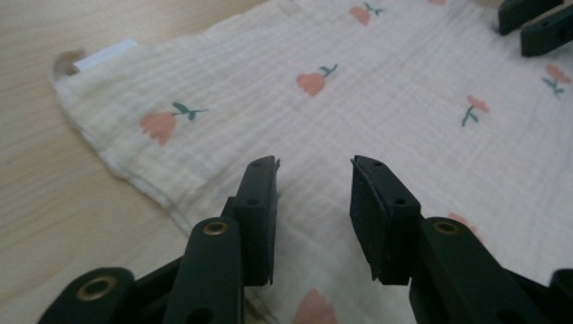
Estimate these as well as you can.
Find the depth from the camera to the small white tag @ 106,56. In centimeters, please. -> 14.9 centimetres
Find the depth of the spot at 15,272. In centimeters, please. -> 9.6 centimetres
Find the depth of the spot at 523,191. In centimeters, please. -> 14.3 centimetres
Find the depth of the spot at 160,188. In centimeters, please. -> 11.7 centimetres
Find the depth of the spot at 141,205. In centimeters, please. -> 11.3 centimetres
